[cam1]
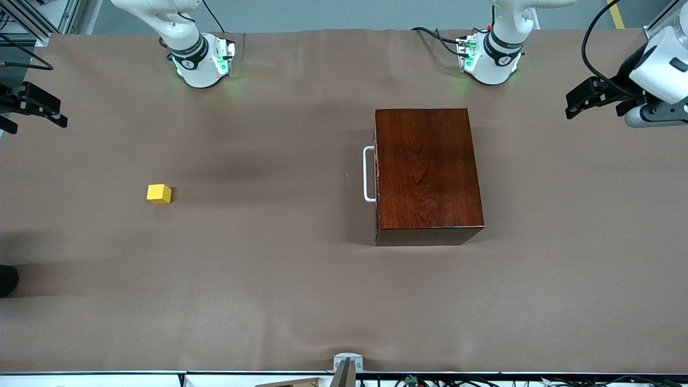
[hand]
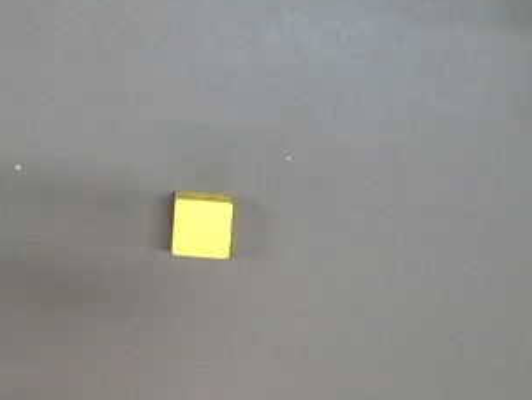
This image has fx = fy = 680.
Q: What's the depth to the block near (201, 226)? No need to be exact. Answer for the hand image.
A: roughly 59 centimetres
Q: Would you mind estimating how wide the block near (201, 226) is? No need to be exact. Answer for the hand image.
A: roughly 5 centimetres
